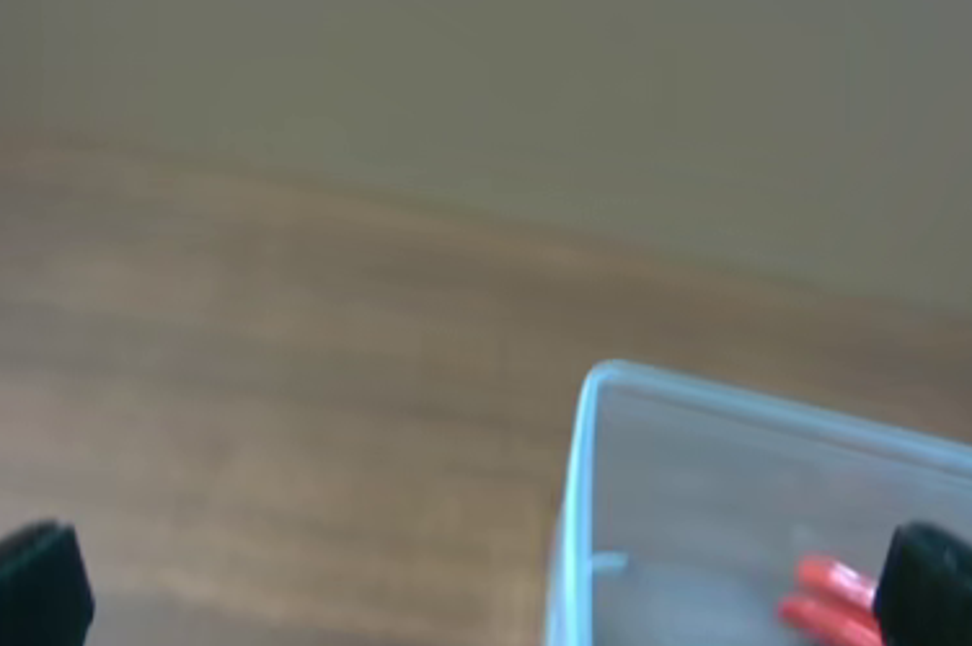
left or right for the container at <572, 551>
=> Right
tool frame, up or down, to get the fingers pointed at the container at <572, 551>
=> Down
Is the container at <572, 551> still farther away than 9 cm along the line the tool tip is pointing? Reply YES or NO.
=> YES
